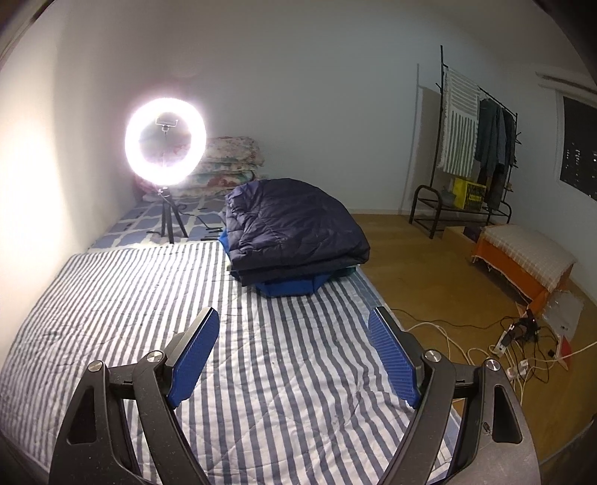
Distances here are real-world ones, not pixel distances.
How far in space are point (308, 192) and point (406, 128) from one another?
67.22 inches

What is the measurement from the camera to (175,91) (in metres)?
1.216

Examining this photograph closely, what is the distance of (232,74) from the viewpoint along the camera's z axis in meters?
1.254

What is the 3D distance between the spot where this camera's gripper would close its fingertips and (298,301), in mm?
318

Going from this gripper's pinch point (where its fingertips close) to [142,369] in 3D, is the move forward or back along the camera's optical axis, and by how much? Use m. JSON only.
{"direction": "back", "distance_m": 0.067}

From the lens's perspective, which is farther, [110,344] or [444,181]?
[444,181]

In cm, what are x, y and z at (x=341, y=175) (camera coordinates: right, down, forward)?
(38.2, -60.2, 179.8)

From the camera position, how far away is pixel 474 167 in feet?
4.858

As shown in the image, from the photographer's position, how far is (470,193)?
5.014 ft

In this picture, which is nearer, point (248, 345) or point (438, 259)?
point (248, 345)

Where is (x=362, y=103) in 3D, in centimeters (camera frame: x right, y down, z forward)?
(54.0, -116.3, 151.8)

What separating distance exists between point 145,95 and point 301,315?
1.523 m

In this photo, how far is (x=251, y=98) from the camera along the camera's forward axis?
4.510ft

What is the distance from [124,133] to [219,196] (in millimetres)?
701

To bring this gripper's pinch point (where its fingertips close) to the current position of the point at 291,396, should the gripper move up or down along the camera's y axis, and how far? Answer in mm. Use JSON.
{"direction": "down", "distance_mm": 167}

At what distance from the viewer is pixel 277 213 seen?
0.473 meters

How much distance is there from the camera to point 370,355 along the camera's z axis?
340 mm

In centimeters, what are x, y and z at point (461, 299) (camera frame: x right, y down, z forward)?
(85.2, 25.9, 93.3)

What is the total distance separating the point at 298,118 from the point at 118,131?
4.040 feet

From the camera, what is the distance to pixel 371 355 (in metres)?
0.339

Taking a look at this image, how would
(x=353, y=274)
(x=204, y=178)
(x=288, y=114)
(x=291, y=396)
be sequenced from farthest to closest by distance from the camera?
(x=288, y=114) > (x=204, y=178) > (x=353, y=274) > (x=291, y=396)

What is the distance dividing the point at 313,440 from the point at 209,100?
1824 millimetres

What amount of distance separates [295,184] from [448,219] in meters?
1.813

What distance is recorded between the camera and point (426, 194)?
1.817 m

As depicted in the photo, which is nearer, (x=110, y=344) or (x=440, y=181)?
(x=110, y=344)

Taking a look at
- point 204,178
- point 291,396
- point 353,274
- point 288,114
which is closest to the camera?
point 291,396

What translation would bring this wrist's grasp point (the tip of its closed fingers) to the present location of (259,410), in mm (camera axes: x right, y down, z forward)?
(-48, 176, 116)
